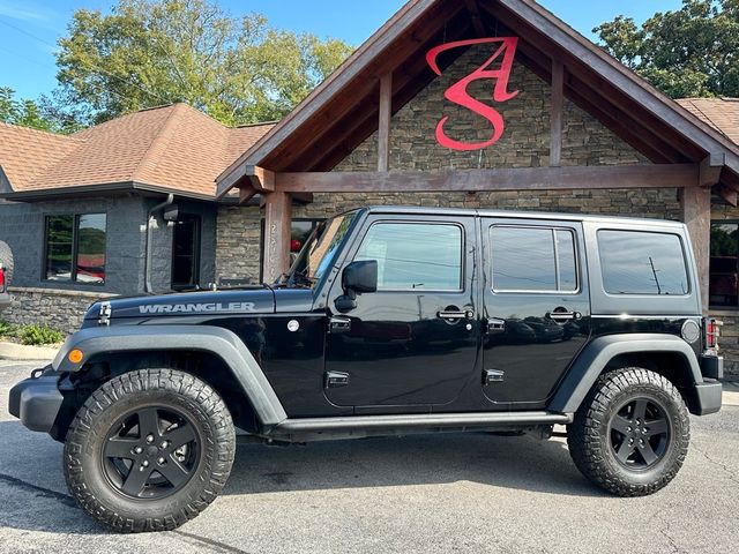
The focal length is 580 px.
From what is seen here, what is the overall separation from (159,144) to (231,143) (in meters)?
2.46

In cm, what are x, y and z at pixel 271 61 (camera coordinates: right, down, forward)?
(-614, -1354, 3644)

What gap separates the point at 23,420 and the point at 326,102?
640 centimetres

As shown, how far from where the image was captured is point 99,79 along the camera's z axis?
3266cm

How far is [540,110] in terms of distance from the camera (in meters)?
11.1

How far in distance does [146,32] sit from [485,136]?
94.2ft

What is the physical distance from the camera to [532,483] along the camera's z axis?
14.5 feet

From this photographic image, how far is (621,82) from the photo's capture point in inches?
299

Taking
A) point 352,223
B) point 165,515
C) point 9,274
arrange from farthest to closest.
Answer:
point 9,274 → point 352,223 → point 165,515

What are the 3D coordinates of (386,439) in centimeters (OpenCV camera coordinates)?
(16, 154, 550)

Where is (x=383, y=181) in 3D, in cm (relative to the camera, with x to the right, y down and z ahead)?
(22, -146, 888)

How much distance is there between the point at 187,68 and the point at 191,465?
33635 mm

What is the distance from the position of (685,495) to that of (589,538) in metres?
1.27

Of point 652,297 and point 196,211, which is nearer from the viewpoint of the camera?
point 652,297

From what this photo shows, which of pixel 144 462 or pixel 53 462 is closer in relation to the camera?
pixel 144 462

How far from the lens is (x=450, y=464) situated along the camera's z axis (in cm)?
481

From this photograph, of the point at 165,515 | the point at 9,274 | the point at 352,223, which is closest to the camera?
the point at 165,515

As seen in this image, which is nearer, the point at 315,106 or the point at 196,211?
the point at 315,106

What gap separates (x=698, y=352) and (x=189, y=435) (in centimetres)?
376

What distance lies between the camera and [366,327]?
12.6 feet

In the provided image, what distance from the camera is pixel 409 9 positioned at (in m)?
8.31

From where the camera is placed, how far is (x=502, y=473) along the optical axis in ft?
15.1

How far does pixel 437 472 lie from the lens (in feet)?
15.1
